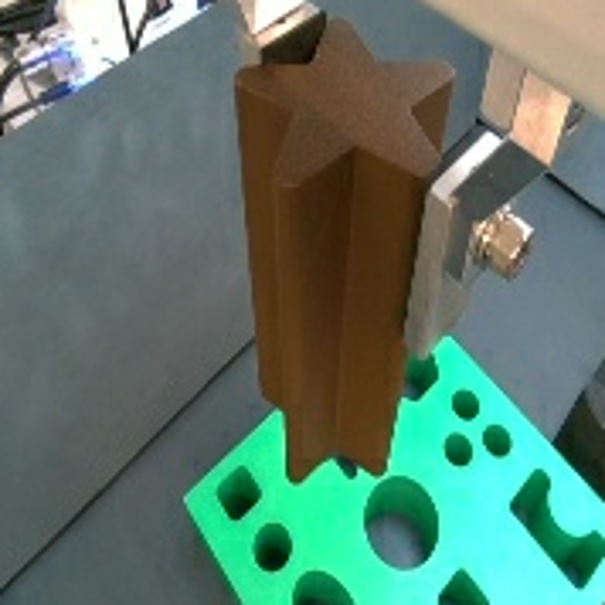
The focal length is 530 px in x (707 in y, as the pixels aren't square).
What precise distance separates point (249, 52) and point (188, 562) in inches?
13.29

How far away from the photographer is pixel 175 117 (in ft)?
1.469

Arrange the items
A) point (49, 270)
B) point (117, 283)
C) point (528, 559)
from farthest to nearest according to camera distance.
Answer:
point (117, 283) > point (49, 270) > point (528, 559)

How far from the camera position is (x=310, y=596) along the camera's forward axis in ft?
1.224

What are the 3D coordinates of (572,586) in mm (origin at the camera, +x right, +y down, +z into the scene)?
(181, 142, 339)

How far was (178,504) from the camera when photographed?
0.422 meters

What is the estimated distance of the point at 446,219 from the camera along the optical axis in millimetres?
103

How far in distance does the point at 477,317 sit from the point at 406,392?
0.100 m

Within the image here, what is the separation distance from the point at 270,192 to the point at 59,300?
0.306 metres

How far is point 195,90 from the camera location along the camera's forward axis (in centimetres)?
45.8

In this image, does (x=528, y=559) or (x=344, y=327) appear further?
(x=528, y=559)

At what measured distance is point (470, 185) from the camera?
10.4 cm

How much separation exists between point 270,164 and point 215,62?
366 millimetres

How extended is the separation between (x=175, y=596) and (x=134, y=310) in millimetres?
170

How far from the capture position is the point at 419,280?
0.387ft

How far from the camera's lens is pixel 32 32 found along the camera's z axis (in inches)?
26.80

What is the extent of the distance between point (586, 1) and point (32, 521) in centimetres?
43.6

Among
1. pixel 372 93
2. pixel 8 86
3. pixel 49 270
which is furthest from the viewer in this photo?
pixel 8 86

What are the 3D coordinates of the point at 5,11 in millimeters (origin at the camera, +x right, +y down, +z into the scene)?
(-373, -273, 697)

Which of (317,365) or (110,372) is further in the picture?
(110,372)

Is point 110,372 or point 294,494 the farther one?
point 110,372

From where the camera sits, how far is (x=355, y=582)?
0.342 m

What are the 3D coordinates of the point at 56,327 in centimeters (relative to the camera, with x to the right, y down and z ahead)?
(-17.9, 1.4, 39.2)
